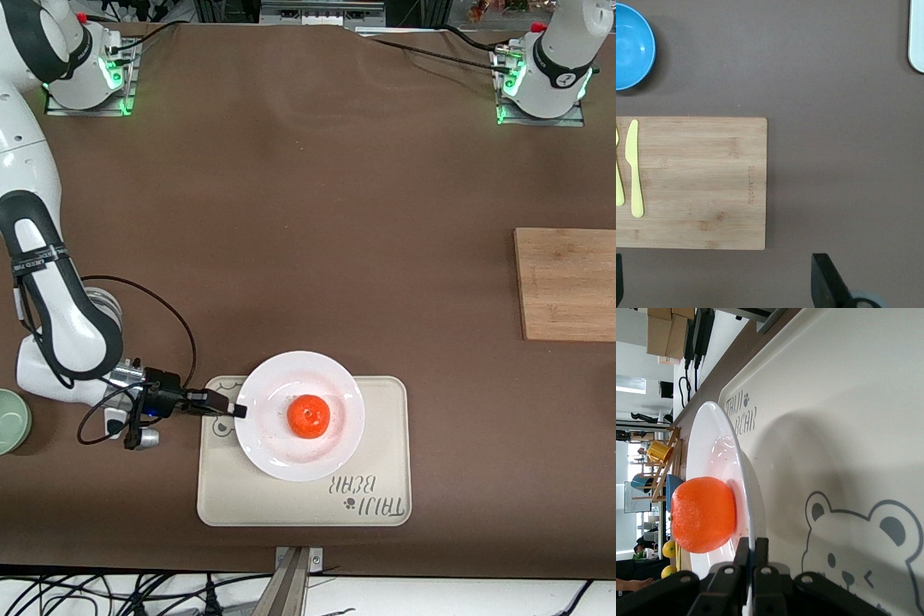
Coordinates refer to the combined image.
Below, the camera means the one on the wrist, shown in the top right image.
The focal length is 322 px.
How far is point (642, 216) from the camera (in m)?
0.575
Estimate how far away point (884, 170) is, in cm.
56.7
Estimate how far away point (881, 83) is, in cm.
55.1
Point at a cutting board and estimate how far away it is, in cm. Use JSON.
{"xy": [702, 186], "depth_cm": 56.6}
